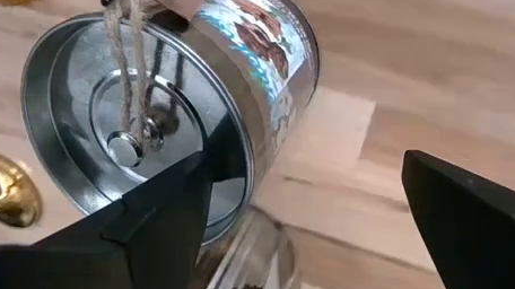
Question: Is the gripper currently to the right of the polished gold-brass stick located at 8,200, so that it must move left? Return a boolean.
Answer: True

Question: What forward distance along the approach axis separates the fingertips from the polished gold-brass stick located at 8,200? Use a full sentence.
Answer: Along where the gripper points, the separation between its tips and the polished gold-brass stick located at 8,200 is 0.100 metres.

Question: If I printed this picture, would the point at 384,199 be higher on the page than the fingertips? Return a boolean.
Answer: False.

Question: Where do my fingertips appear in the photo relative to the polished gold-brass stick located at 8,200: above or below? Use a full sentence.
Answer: In the photo, the fingertips are above the polished gold-brass stick located at 8,200.

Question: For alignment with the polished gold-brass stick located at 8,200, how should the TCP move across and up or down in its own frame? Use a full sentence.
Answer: To center the polished gold-brass stick located at 8,200 on the tool axis, the gripper moves 0.186 metres to the left and 0.086 metres down.

